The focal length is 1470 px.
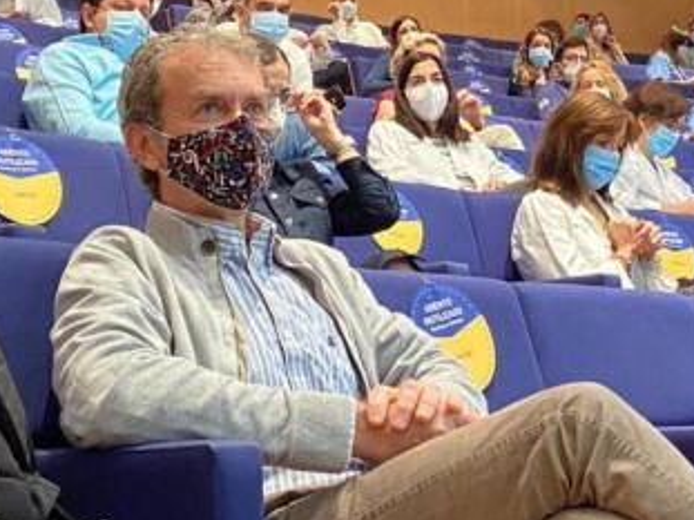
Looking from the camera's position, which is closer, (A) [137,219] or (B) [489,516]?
(B) [489,516]

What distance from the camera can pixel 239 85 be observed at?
164cm

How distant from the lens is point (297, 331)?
1565 millimetres

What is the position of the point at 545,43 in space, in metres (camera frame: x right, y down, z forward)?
(0.95, -1.03, 6.98)

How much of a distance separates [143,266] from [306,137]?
1.27 meters

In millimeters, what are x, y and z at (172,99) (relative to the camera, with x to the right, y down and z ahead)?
(-194, -179, 1637)

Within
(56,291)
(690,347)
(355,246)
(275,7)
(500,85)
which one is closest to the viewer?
(56,291)

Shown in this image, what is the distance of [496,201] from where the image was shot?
129 inches

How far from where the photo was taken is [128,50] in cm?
332

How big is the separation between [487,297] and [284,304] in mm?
597

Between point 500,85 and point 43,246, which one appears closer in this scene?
point 43,246

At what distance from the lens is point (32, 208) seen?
2.48 meters

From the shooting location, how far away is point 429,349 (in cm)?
166

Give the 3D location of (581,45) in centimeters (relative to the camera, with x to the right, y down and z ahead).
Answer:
(109, -100, 678)

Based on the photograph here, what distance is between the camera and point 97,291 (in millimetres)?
1424

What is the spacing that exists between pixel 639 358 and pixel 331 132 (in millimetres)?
654

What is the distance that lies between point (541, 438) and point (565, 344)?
96 cm

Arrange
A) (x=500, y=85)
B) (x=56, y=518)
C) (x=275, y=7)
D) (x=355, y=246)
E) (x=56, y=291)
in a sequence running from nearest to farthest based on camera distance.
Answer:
(x=56, y=518) → (x=56, y=291) → (x=355, y=246) → (x=275, y=7) → (x=500, y=85)

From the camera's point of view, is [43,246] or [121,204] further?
[121,204]

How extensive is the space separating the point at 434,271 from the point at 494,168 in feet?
4.86

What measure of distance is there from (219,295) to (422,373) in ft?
0.82

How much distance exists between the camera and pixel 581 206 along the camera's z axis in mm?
3192

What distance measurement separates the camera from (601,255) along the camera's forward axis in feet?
10.1
